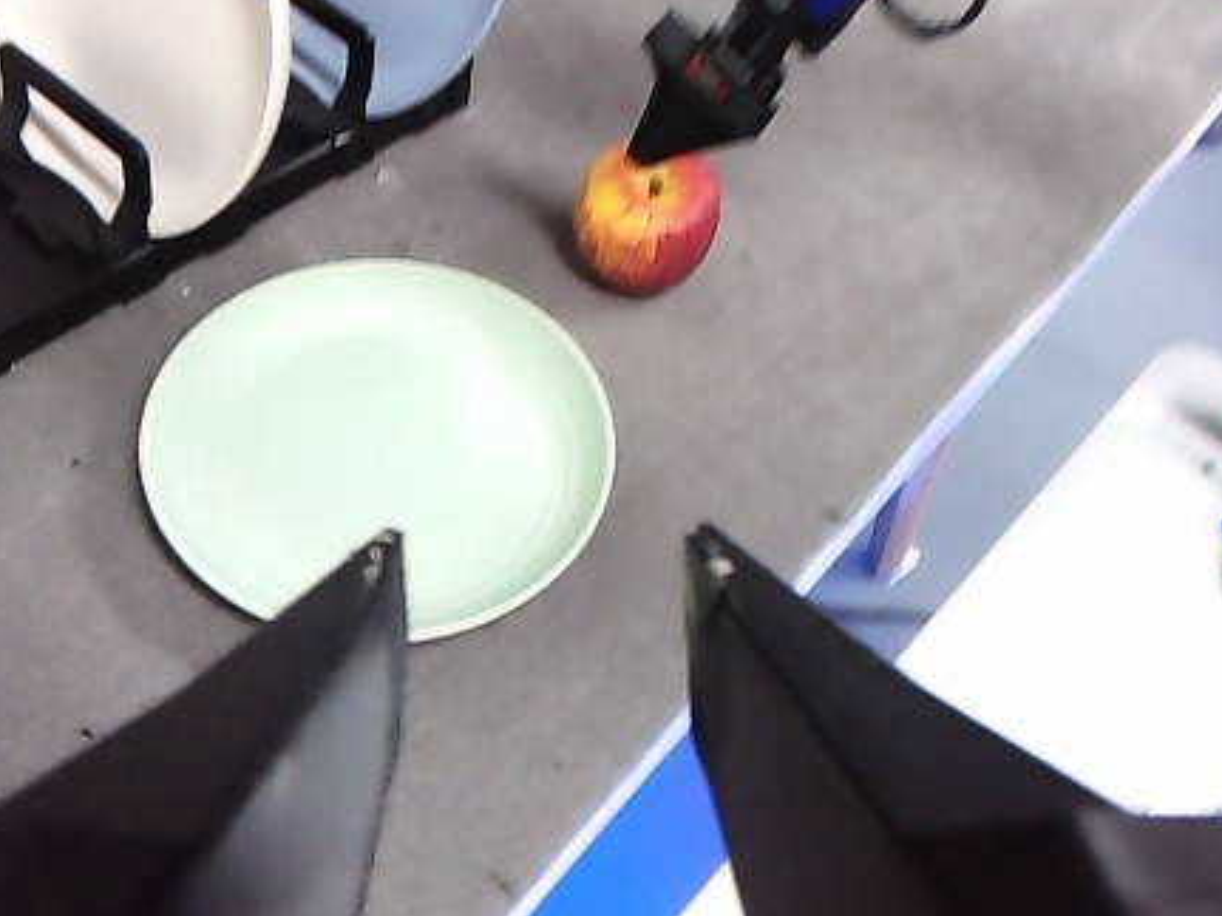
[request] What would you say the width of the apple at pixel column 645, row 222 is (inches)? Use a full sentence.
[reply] The true width of the apple at pixel column 645, row 222 is 2.7 in.
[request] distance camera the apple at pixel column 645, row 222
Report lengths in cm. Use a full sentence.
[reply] Relative to the camera, the apple at pixel column 645, row 222 sits at a depth of 61.6 cm.
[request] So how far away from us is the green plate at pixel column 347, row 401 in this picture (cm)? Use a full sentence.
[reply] From the lens, the green plate at pixel column 347, row 401 is about 57.7 cm away.
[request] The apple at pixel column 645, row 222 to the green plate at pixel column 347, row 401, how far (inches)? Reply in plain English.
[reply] Straight-line distance, the apple at pixel column 645, row 222 to the green plate at pixel column 347, row 401: 6.5 in.
